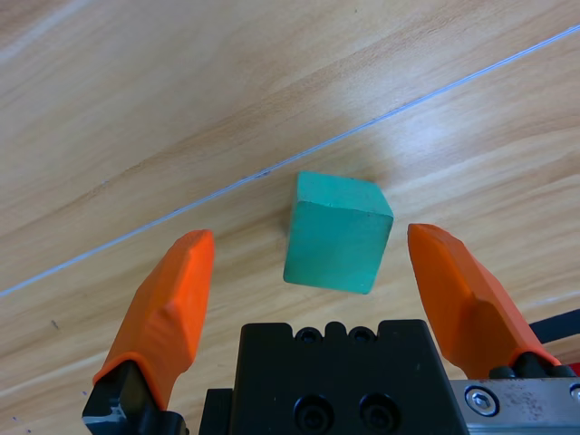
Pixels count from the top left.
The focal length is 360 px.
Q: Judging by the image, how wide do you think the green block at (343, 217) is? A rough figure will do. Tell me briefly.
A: Around 4 cm, I'd say.
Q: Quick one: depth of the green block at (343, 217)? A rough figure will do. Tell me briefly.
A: Maybe 15 cm.
